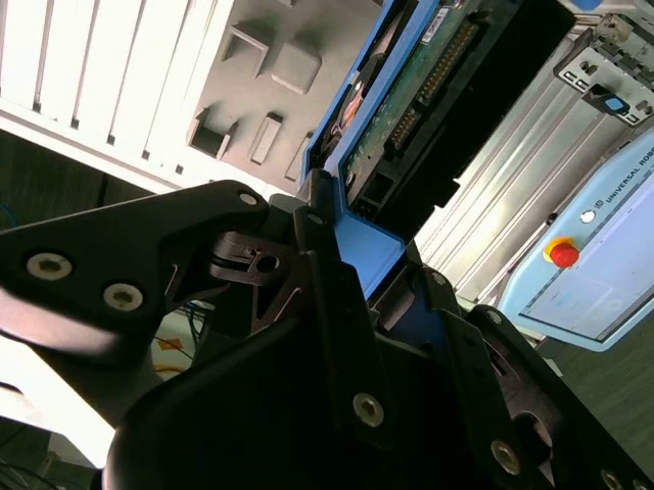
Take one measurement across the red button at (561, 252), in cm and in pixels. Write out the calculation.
Physical size ≈ 2.8 cm
Edges: (555, 246), (572, 263)
Size in the image = √((572 - 555)² + (263 - 246)²) = 24 px
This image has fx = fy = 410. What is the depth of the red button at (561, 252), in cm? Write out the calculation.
Distance = focal length · physical size / size in the image = 410 · 2.8 / 24 = 47.8 cm
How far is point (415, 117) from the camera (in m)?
0.123
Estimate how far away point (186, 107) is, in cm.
43.7
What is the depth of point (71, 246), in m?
0.073
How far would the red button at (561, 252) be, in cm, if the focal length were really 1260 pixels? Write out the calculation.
Distance = focal length · physical size / size in the image = 1260 · 2.8 / 24 = 147.0 cm
